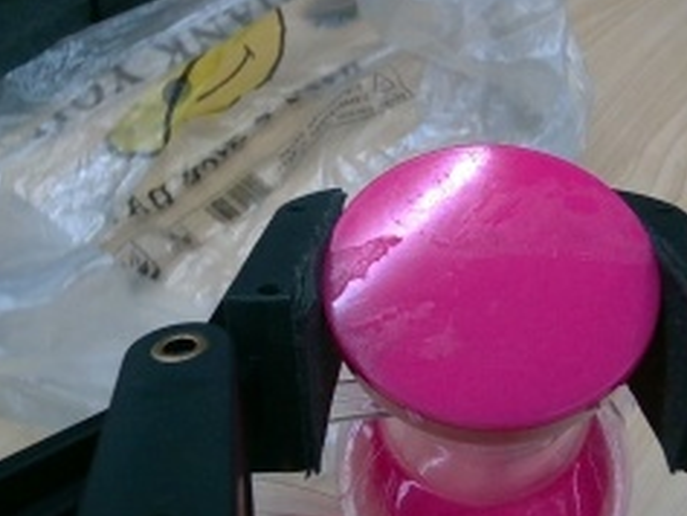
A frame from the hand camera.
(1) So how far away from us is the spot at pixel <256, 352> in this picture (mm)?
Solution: 80
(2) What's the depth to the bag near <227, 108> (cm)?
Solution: 38.7
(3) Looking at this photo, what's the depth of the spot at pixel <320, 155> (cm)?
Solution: 37.0
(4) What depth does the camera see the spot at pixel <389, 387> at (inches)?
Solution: 3.1
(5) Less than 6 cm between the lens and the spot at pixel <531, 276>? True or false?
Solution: False
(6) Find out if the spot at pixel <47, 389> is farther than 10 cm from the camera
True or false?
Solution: True
